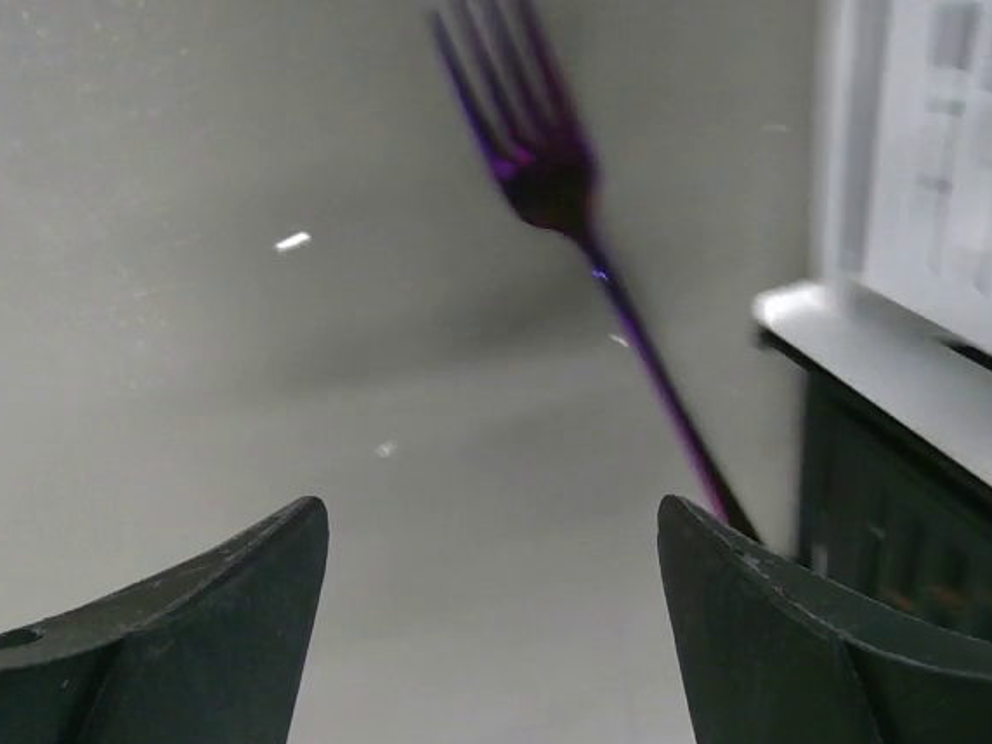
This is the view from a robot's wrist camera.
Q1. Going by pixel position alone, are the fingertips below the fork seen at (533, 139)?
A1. yes

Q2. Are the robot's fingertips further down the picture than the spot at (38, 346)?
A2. yes

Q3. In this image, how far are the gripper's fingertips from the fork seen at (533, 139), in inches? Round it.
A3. roughly 3 inches

